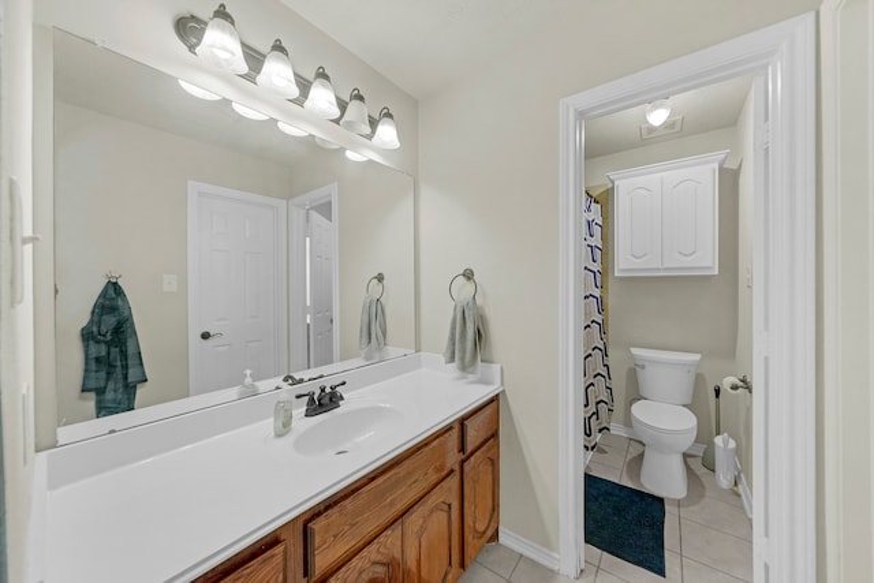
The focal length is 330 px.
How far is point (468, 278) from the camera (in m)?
1.742
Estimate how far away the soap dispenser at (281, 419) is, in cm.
111.7
